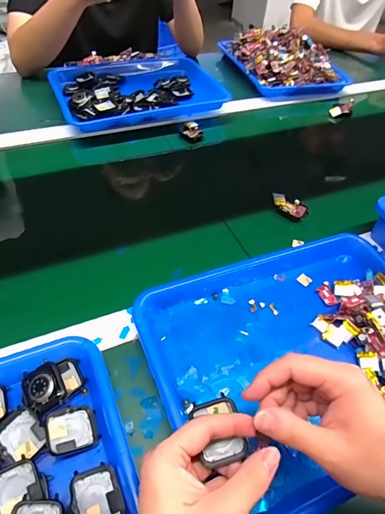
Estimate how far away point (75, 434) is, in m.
0.32
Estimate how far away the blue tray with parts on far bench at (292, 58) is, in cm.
90.2
